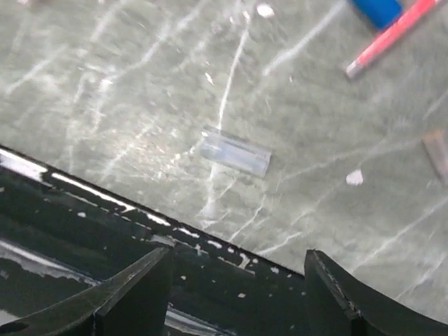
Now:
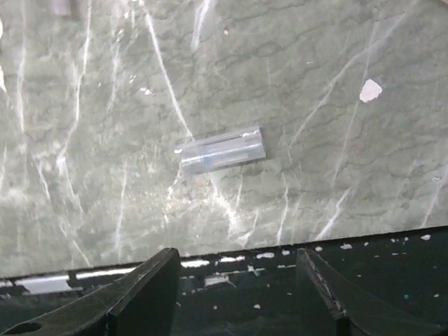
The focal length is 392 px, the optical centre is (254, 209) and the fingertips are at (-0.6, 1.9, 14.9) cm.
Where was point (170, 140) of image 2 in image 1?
[202, 122]
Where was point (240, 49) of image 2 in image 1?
[292, 96]
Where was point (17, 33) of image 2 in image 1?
out of view
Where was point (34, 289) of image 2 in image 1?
[5, 162]
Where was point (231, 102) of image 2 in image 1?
[262, 126]
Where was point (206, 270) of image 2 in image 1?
[164, 230]
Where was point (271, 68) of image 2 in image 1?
[304, 122]
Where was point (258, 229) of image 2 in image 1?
[222, 222]
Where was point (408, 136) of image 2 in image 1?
[360, 221]
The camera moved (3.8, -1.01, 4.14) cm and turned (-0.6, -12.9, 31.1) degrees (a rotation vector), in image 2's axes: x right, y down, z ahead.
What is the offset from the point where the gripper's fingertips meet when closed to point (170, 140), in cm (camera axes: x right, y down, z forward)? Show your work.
Match in image 1: (202, 122)
Lens distortion: small
Without the rotation = (202, 122) rotated by (0.6, 12.9, -31.1) degrees = (248, 135)
Shift in x = 248 − 170 = 78 px
Pixels from centre = 248 − 254 = -6 px
Depth = (focal length × move right − pixels from centre × move ahead) / shift = (392 × 3.8 − (-6) × 4.14) / 78 = (1489.6 − (-24.84)) / 78 = 1514.44 / 78 = 19.4 cm
Right of the camera = (x − centre x) × depth / focal length = (170 − 254) × 19.4 / 392 = -4.2 cm
Down from the camera = (y − centre y) × depth / focal length = (140 − 209) × 19.4 / 392 = -3.4 cm
From the fingertips = (right, down, depth) − fingertips = (-4.2, -3.4, 19.4) − (-0.6, 1.9, 14.9) = (-3.6, -5.3, 4.5) cm
Would the fingertips close on that exact spot? no
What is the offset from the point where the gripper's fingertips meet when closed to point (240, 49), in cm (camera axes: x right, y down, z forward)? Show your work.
Match in image 1: (292, 96)
Lens distortion: small
Without the rotation = (292, 96) rotated by (0.6, 12.9, -31.1) degrees = (312, 61)
Shift in x = 312 − 240 = 72 px
Pixels from centre = 312 − 254 = 58 px
Depth = (focal length × move right − pixels from centre × move ahead) / shift = (392 × 3.8 − 58 × 4.14) / 72 = (1489.6 − 240.12) / 72 = 1249.48 / 72 = 17.4 cm
Right of the camera = (x − centre x) × depth / focal length = (240 − 254) × 17.4 / 392 = -0.6 cm
Down from the camera = (y − centre y) × depth / focal length = (49 − 209) × 17.4 / 392 = -7.1 cm
From the fingertips = (right, down, depth) − fingertips = (-0.6, -7.1, 17.4) − (-0.6, 1.9, 14.9) = (0.0, -9.0, 2.5) cm
Would the fingertips close on that exact spot? no
